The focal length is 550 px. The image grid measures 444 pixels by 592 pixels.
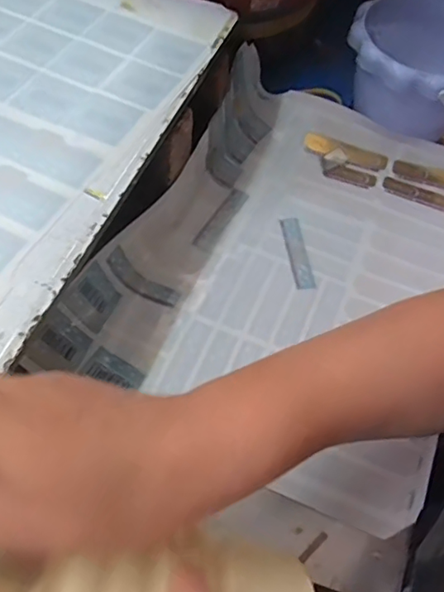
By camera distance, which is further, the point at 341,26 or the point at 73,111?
the point at 341,26

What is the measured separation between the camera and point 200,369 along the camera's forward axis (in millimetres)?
460

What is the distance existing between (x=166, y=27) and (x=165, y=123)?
117 millimetres

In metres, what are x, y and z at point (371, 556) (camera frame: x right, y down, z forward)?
(0.108, 0.187, 0.391)

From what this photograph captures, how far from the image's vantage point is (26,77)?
450 millimetres

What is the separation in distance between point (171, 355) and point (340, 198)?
0.24 meters

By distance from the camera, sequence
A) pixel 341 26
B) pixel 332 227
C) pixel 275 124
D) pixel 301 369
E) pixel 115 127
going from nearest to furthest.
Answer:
pixel 301 369 < pixel 115 127 < pixel 332 227 < pixel 275 124 < pixel 341 26

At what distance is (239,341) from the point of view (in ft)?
1.55

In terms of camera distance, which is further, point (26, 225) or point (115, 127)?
point (115, 127)

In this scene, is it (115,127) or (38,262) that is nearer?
(38,262)

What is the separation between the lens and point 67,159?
1.327 ft

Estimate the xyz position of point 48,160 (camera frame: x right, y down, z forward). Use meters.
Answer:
(-0.126, -0.099, 0.404)

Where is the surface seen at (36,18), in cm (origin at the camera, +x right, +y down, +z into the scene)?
(-16.2, -24.4, 48.8)

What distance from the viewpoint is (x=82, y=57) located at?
1.513 feet

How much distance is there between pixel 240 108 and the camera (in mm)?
584

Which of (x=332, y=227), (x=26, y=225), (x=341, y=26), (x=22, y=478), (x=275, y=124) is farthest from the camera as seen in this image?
(x=341, y=26)

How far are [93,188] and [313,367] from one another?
0.20 metres

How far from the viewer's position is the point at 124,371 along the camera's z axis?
1.502 ft

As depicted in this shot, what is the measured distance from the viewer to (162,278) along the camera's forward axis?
50.9cm

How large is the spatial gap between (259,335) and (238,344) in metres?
0.02

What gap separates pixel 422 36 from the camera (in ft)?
1.95

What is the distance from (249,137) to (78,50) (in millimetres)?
203

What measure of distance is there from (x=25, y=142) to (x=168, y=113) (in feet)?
0.36
